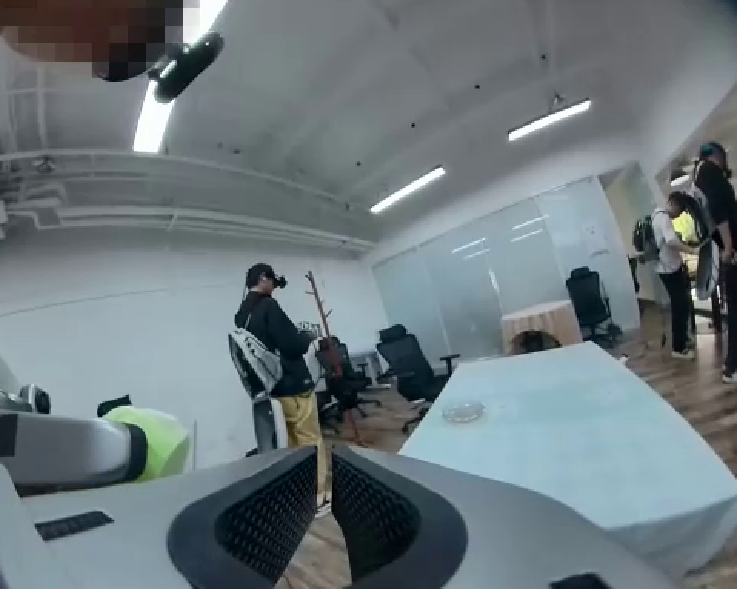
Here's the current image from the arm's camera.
By my estimate, the spot at pixel (433, 382) is 7 ft from the camera.
The distance between the lens and the spot at pixel (243, 345) is 4 ft.
The camera is separated from the spot at pixel (119, 360) by 4 ft.
Of the two, the spot at pixel (143, 196) and the spot at pixel (263, 196), the farther is the spot at pixel (263, 196).
From where the picture was taken, the spot at pixel (425, 385) is about 7 ft away.
In this image, the depth of the spot at pixel (408, 133) is roughly 11 ft.
The 3D distance between the spot at pixel (119, 360) and the spot at pixel (408, 133) comes to 15 ft.
